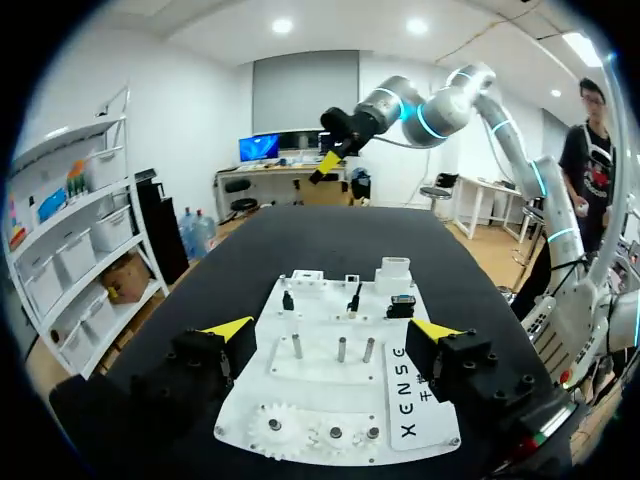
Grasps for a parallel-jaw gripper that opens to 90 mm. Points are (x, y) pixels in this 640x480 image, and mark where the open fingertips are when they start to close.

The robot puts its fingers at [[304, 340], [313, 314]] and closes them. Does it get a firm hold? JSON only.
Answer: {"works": false, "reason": "misses"}

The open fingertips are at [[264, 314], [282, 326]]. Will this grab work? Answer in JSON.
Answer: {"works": false, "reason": "misses"}

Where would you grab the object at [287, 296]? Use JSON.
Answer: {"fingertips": [[280, 303], [298, 315]]}

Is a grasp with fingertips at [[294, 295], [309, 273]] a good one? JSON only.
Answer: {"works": true}

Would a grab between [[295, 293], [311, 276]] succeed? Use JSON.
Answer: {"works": true}

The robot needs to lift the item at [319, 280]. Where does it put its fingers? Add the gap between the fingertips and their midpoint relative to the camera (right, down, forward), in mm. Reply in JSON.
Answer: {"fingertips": [[284, 287], [328, 279]], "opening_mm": 80, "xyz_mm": [-40, 68, 364]}

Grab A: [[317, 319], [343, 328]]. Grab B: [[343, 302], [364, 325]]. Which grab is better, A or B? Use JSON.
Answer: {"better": "B", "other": "misses"}

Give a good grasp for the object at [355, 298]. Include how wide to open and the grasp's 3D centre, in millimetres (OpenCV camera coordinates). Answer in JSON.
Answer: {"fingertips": [[343, 318], [364, 307]], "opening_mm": 39, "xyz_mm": [35, 97, 286]}

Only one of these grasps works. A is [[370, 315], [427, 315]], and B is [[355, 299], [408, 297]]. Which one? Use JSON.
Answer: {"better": "A", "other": "misses"}

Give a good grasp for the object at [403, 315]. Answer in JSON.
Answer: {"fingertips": [[373, 314], [425, 314]]}

